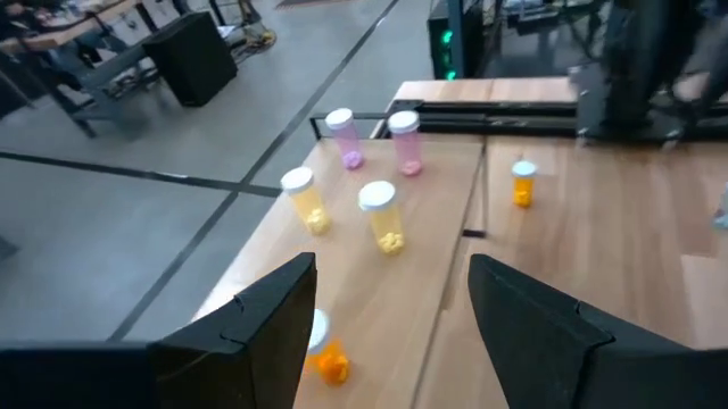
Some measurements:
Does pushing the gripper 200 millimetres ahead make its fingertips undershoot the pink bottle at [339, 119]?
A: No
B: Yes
B
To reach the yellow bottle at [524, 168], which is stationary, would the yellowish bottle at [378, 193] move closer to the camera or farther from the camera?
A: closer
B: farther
B
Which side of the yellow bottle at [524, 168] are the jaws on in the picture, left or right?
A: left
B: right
A
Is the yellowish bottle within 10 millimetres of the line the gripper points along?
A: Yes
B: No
B
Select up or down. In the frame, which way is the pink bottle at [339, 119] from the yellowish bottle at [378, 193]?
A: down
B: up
B
